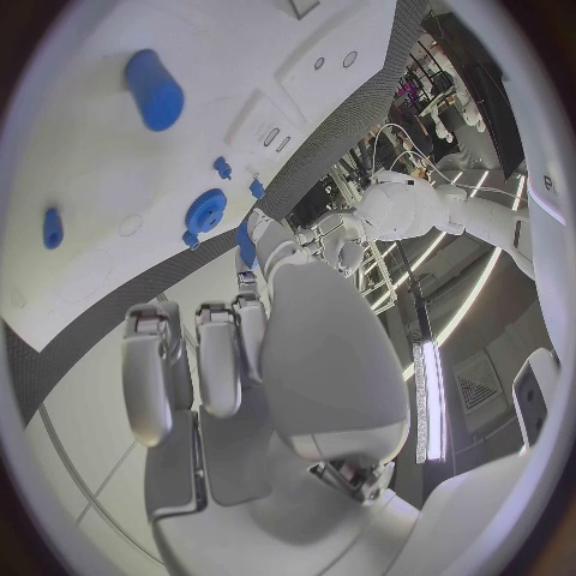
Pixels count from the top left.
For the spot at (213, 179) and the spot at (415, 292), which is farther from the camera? The spot at (415, 292).
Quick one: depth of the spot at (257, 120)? 12.3 cm.
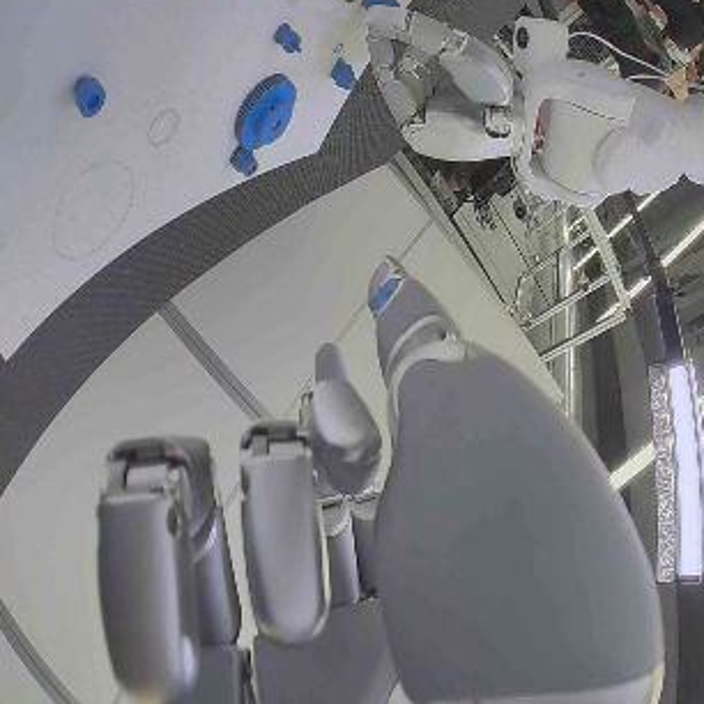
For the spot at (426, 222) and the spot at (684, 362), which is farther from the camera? The spot at (426, 222).
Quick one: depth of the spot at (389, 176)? 128.6 cm.
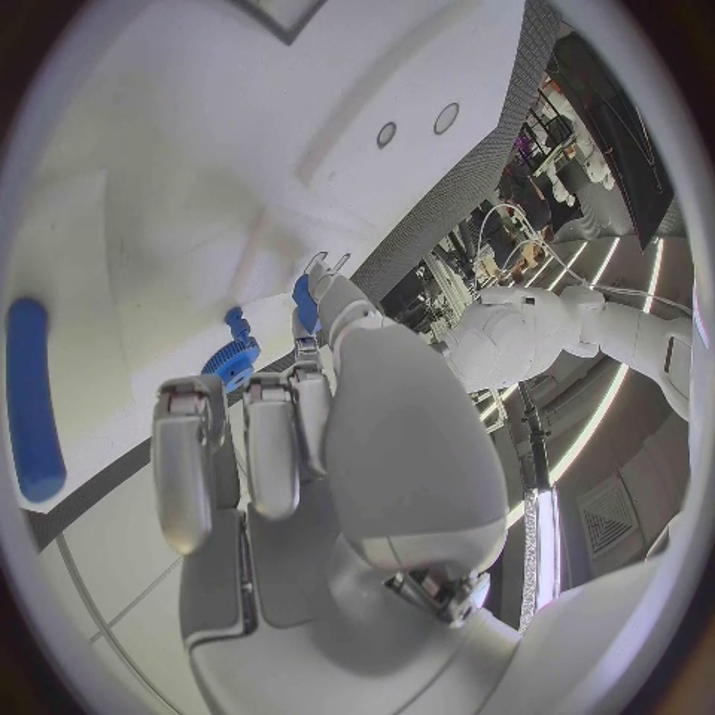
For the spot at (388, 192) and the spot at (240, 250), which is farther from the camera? The spot at (388, 192).
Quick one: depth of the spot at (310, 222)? 10.8 cm.
